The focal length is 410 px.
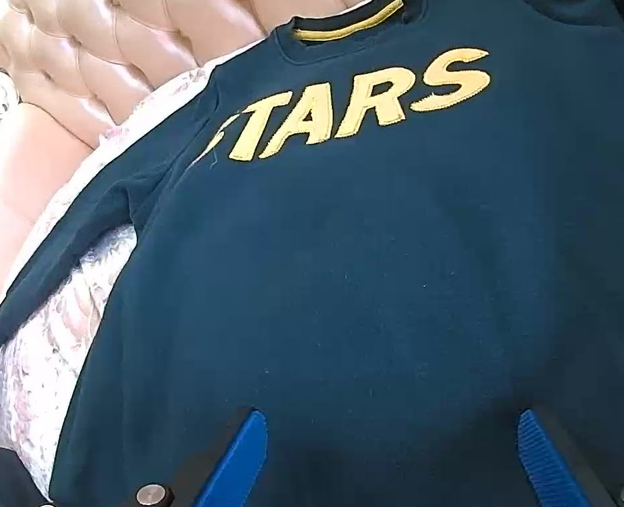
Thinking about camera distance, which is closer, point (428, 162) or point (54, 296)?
point (428, 162)

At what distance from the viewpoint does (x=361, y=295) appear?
13.6cm

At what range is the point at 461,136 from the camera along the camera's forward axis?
0.491 feet

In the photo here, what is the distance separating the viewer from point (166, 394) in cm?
16.1

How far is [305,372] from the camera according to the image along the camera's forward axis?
13.3cm

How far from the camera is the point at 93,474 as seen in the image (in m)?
0.162

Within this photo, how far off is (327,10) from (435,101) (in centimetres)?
42.5

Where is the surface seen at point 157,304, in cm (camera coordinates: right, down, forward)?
(-7.7, 2.3, 19.2)

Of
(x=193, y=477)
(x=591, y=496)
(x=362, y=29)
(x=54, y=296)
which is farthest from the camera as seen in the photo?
(x=54, y=296)

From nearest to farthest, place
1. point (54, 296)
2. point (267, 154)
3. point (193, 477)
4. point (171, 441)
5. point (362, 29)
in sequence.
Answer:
1. point (193, 477)
2. point (171, 441)
3. point (267, 154)
4. point (362, 29)
5. point (54, 296)

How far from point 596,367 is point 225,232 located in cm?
16.1

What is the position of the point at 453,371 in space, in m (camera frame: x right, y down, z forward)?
(0.040, 0.034, 0.110)

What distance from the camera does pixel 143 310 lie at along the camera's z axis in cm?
19.4

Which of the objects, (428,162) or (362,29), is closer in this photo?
(428,162)

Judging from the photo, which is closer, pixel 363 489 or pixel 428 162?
pixel 363 489

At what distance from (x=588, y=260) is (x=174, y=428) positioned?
0.163m

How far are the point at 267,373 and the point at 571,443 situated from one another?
101 millimetres

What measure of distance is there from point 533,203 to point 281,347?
3.92 inches

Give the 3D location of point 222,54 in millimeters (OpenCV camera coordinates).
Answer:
(-153, -316, 592)

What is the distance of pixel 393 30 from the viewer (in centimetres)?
24.3

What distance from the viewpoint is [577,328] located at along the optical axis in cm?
9.7

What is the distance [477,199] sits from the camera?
13.2cm

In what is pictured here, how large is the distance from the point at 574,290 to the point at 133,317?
0.639 feet
